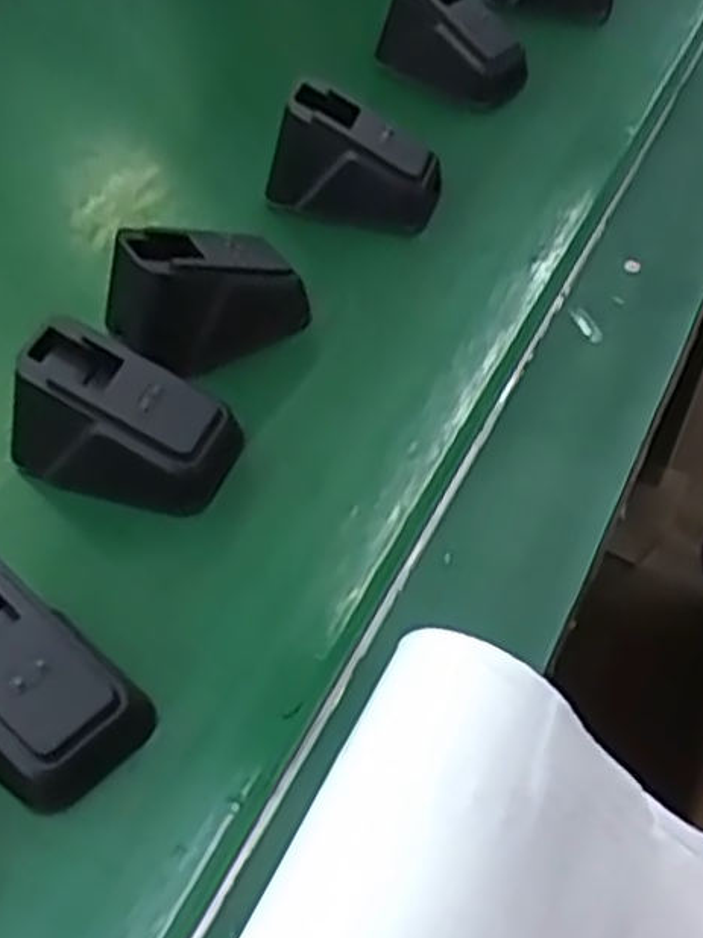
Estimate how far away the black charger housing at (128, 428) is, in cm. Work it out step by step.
Opposite edges: (15, 369), (221, 486)
Physical span ≈ 7.6 cm
Span in pixels = √((221 − 15)² + (486 − 369)²) = 237 px
Focal length ≈ 1010 px
Distance = focal length × physical span / span in pixels = 1010 × 7.6 / 237 = 32.4 cm
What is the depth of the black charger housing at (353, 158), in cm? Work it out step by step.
Opposite edges: (277, 141), (441, 182)
Physical span ≈ 7.1 cm
Span in pixels = √((441 − 277)² + (182 − 141)²) = 169 px
Distance = focal length × physical span / span in pixels = 1010 × 7.1 / 169 = 42.4 cm
